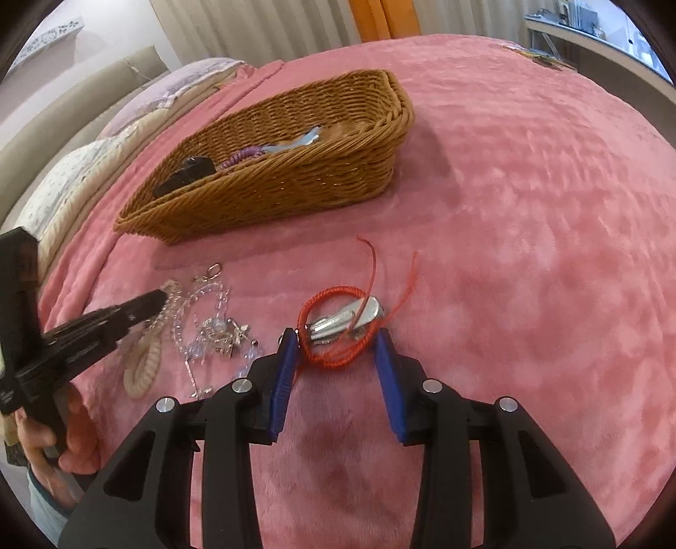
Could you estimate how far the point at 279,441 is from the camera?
0.333 ft

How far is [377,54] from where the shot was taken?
55.6 centimetres

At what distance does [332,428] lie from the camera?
100 millimetres

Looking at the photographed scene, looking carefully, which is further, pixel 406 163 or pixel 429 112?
pixel 429 112

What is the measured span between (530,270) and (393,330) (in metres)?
0.082

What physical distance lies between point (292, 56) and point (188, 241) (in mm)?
1911

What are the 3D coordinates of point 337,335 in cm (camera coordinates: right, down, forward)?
(0.0, 2.9, 12.2)

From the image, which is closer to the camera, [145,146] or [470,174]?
[470,174]

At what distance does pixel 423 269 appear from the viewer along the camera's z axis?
0.434 feet

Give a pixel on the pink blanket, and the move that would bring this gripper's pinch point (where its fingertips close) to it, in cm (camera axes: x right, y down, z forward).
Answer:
(528, 253), offset (10.5, -4.8, -1.2)

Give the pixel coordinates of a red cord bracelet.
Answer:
(334,354)

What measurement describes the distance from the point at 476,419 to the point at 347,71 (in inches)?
25.40

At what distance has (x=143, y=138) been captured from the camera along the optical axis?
512 millimetres

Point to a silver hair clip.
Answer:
(346, 321)

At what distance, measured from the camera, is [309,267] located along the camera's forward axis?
0.512ft

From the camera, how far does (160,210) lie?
0.515 ft

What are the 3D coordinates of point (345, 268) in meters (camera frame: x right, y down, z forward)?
(0.004, -0.004, 0.147)

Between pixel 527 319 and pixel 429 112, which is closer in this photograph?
pixel 527 319

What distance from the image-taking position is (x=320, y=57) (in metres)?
0.770
